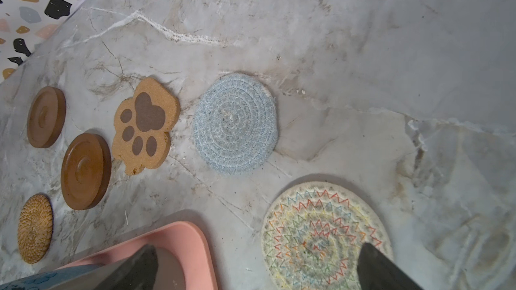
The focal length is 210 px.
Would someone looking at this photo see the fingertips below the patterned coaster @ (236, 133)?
yes
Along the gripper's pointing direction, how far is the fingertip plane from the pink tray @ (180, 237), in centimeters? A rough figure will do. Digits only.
10
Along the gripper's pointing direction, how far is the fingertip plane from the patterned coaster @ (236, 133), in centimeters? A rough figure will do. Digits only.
14
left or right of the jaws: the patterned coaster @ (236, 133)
left
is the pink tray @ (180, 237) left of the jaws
yes
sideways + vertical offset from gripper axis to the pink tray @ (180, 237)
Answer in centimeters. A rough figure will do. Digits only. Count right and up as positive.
-9, -11
